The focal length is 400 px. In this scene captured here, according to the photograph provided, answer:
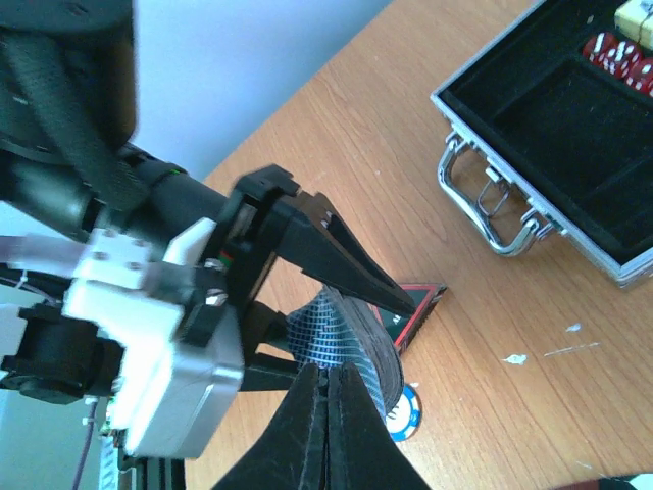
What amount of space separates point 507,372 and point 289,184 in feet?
0.590

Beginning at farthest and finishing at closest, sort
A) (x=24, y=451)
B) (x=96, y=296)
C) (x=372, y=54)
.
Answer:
(x=24, y=451) → (x=372, y=54) → (x=96, y=296)

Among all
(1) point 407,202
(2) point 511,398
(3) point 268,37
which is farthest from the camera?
(3) point 268,37

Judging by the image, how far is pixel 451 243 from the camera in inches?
12.09

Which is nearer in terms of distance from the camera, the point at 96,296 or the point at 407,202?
the point at 96,296

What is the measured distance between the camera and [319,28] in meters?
0.538

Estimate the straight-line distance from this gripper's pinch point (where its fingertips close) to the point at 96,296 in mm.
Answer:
67

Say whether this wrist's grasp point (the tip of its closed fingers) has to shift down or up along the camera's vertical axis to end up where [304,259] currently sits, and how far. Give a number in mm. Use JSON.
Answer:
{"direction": "up", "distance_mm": 26}

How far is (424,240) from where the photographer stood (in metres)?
0.323

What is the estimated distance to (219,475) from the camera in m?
0.356

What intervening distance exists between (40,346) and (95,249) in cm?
34.1

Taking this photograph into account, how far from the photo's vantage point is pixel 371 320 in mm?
166

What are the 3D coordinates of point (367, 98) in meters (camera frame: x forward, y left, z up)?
(0.436, -0.046, 0.158)

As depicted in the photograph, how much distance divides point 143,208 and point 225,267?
4.6 cm

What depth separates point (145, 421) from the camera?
0.389 ft

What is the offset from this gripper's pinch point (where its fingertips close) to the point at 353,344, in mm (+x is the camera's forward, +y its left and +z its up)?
(62, -9, -7)

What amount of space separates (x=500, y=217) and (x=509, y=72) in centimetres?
11.9

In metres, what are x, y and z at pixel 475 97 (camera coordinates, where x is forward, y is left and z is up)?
(0.320, -0.121, 0.117)

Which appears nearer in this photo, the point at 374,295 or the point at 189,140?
the point at 374,295

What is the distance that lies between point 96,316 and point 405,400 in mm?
225

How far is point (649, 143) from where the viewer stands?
9.57 inches

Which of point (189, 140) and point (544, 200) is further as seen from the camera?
point (189, 140)

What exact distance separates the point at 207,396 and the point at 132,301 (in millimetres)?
36

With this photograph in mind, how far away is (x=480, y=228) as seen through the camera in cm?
28.7

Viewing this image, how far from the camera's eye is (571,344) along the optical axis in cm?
23.4

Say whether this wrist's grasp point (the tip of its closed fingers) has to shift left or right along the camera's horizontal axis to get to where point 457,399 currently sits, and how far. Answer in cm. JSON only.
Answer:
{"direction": "right", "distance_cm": 8.5}

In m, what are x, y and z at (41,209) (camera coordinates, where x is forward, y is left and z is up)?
(0.180, 0.130, 0.015)
